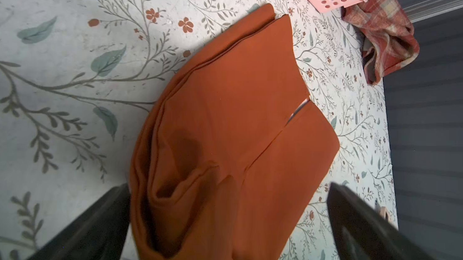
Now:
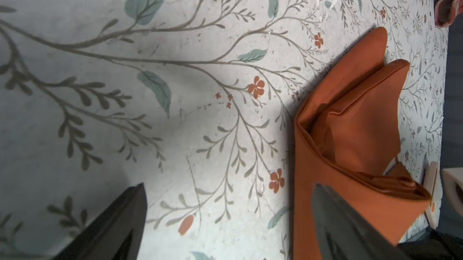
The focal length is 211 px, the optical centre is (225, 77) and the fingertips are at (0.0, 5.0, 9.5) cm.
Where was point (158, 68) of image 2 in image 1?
[110, 105]
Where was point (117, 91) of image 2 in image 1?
[77, 119]
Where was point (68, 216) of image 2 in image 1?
[25, 207]
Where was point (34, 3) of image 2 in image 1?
[32, 62]
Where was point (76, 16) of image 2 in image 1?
[57, 69]
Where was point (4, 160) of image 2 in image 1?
out of view
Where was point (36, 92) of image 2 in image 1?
[21, 115]
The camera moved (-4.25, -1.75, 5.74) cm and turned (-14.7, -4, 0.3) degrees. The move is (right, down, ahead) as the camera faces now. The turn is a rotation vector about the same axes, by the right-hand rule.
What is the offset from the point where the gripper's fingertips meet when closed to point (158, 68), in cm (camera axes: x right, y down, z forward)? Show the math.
In image 1: (110, 105)
Lens distortion: small
With the camera's turn undone = (110, 105) rotated by (14.7, 4, -0.3) degrees = (129, 51)
Parallax in x = 129 - 158 = -29 px
Pixels from centre = 129 - 225 = -96 px
Depth = (focal length * move right - pixels from centre * move ahead) / parallax = (211 * (-4.25) - (-96) * 5.74) / (-29) = (-896.75 - (-551.04)) / (-29) = -345.71 / (-29) = 11.9 cm
Right of the camera = (x - centre x) * depth / focal length = (158 - 225) * 11.9 / 211 = -3.8 cm
Down from the camera = (y - centre y) * depth / focal length = (68 - 77) * 11.9 / 211 = -0.5 cm
Offset = (right, down, depth) - fingertips = (-3.8, -0.5, 11.9) - (0.0, 5.0, 9.5) = (-3.8, -5.5, 2.4) cm
Would closing now pinch that exact spot? no
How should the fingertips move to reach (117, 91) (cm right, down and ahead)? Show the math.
In image 1: (77, 119)
Lens distortion: small, but non-square pixels can throw off triangulation
Estimated depth ≈ 9.9 cm
Right of the camera = (x - centre x) * depth / focal length = (117 - 225) * 9.9 / 211 = -5.1 cm
Down from the camera = (y - centre y) * depth / focal length = (91 - 77) * 9.9 / 211 = 0.7 cm
Offset = (right, down, depth) - fingertips = (-5.1, 0.7, 9.9) - (0.0, 5.0, 9.5) = (-5.1, -4.3, 0.4) cm
Would closing now pinch that exact spot? no
